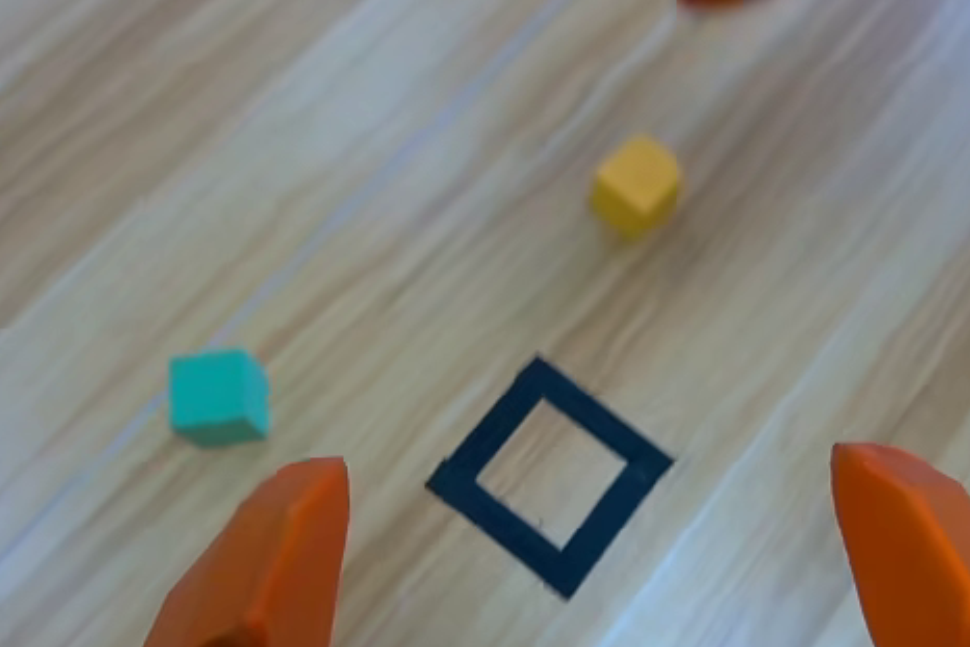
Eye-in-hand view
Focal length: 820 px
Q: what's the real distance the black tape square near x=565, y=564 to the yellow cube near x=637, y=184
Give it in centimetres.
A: 22.4cm
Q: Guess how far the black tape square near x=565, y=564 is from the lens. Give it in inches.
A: 17.8in
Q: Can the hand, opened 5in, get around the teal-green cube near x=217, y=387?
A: yes
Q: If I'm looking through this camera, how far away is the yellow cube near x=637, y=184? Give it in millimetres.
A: 477mm
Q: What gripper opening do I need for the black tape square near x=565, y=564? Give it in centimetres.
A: 10.0cm
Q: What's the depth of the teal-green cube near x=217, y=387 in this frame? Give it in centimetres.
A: 43.5cm
